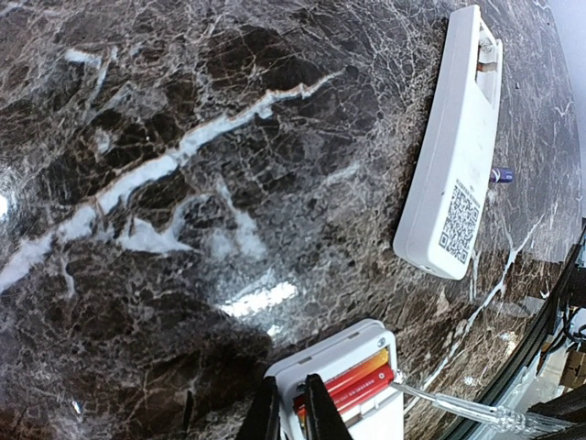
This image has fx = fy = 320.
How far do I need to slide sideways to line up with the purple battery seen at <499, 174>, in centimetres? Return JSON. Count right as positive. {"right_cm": 12.4}
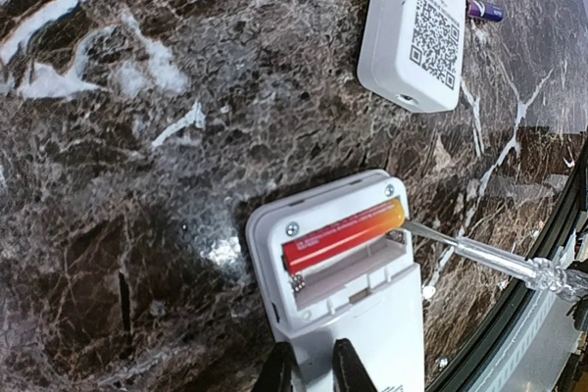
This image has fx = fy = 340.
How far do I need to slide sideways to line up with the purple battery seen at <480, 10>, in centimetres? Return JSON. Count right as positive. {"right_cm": 8.5}
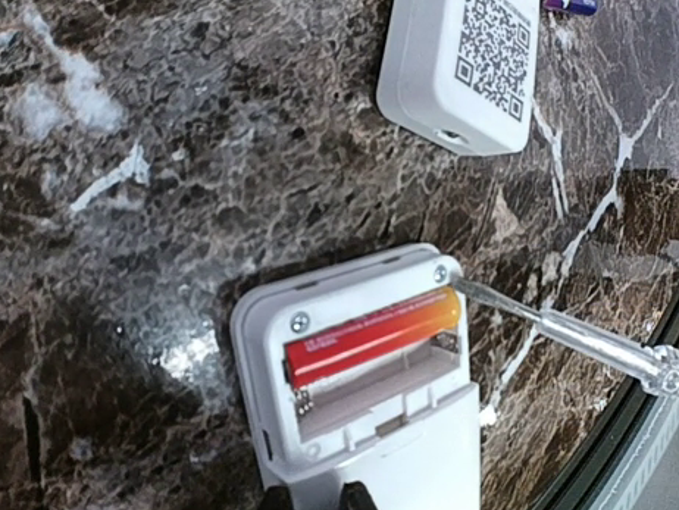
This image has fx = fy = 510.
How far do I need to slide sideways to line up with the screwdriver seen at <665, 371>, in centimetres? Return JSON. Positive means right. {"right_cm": 8.4}
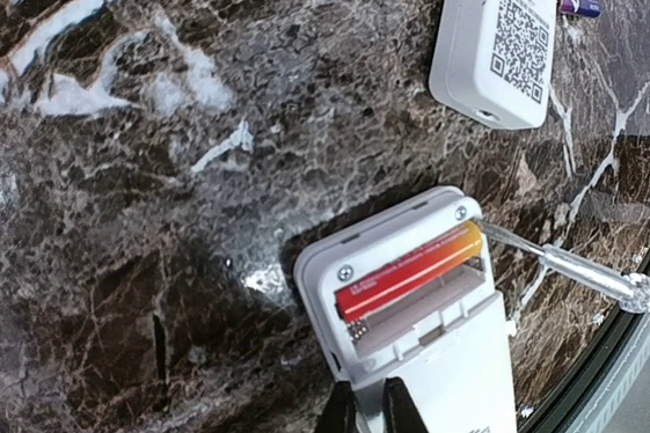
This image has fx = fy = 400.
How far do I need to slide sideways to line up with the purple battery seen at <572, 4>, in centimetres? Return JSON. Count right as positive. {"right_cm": 8.7}
